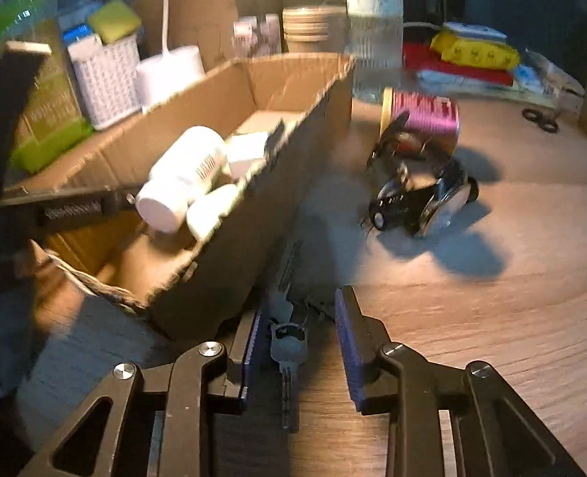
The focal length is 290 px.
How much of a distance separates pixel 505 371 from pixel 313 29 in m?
0.328

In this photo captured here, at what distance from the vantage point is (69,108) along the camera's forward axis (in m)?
0.282

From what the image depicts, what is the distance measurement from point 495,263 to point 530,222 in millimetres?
61

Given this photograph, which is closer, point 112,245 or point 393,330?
point 393,330

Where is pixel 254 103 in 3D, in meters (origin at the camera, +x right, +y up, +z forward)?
(-0.044, 0.148, 0.296)

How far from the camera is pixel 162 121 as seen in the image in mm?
200

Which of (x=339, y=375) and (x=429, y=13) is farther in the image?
(x=429, y=13)

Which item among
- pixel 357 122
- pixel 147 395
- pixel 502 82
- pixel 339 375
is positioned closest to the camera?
pixel 147 395

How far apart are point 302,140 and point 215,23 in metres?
0.304

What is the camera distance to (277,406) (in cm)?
11.9

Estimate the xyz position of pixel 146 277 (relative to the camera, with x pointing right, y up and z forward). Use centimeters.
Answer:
(-9.2, -2.5, 16.6)

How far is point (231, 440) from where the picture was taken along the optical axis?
0.109m

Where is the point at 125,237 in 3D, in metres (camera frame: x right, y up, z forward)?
(-0.123, -0.001, 0.188)

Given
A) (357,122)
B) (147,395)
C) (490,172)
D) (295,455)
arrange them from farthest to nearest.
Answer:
(357,122), (490,172), (295,455), (147,395)

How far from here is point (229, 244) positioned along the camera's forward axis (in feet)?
0.362

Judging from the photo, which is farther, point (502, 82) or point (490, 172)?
point (502, 82)

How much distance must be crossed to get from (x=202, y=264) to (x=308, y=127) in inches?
3.80

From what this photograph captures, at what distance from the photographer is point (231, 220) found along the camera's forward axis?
0.105m

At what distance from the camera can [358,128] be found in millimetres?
266

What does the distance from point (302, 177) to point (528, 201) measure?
188 millimetres

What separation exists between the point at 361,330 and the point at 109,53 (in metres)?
0.424

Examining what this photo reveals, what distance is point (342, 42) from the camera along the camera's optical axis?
0.268m

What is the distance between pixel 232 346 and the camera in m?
0.083
